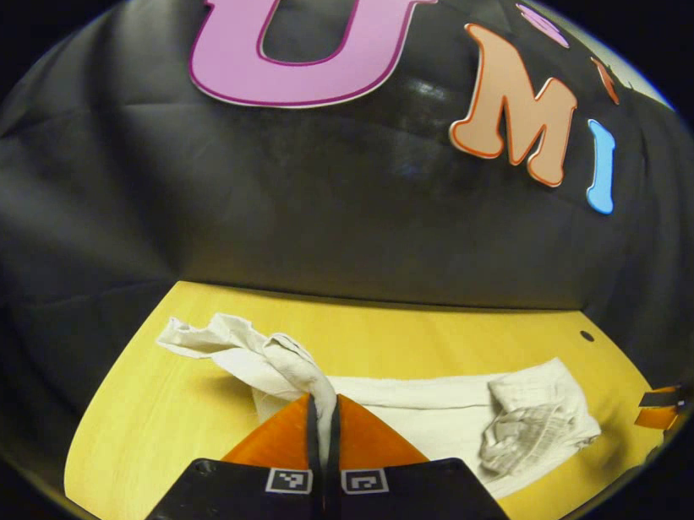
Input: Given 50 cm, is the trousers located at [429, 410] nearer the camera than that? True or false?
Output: true
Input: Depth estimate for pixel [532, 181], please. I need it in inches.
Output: 15.6 in
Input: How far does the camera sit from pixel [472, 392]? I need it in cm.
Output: 28.8 cm
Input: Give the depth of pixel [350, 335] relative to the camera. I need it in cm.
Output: 39.1 cm
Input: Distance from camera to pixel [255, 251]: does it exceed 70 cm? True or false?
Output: false
